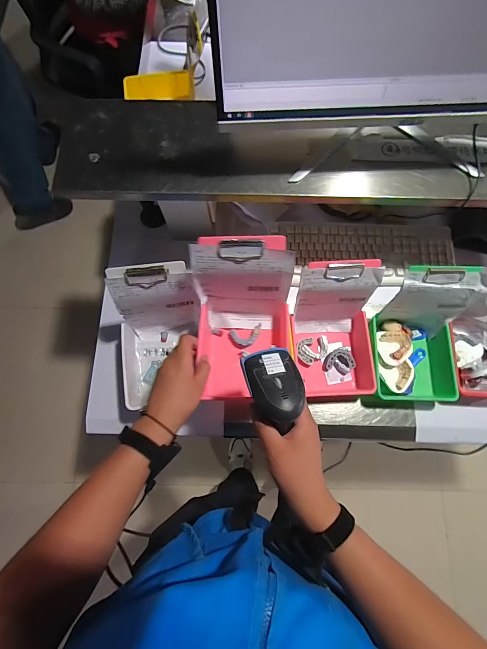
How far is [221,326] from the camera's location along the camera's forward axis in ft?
1.95

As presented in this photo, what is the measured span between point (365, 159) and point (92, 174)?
461 millimetres

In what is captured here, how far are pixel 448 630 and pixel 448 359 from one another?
0.46 meters

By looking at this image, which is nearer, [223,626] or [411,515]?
[223,626]

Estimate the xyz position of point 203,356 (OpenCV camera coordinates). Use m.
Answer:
(-0.068, 0.055, 0.529)

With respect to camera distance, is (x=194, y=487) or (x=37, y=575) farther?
(x=194, y=487)

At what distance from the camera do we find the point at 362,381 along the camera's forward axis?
65.2 cm

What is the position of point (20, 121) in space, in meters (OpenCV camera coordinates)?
(-0.969, -0.881, 1.359)

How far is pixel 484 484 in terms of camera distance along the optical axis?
1347mm

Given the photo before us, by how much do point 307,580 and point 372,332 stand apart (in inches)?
17.00

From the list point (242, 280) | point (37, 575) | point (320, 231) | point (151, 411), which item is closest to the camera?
point (37, 575)

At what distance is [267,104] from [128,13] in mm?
1129

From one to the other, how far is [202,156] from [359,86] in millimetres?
259

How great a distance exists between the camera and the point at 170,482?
1281 millimetres

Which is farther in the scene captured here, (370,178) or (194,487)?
(194,487)

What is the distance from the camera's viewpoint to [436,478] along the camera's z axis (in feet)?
4.11

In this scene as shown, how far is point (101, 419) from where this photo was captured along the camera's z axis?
2.061 ft

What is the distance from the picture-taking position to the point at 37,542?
0.33 meters

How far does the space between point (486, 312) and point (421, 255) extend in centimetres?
19.2

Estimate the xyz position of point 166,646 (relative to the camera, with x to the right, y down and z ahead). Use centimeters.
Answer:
(-5.7, 23.5, 22.8)

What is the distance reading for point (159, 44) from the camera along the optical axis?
3.036 feet

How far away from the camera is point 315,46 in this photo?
493mm

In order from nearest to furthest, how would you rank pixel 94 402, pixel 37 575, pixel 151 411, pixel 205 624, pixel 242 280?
pixel 205 624
pixel 37 575
pixel 151 411
pixel 242 280
pixel 94 402
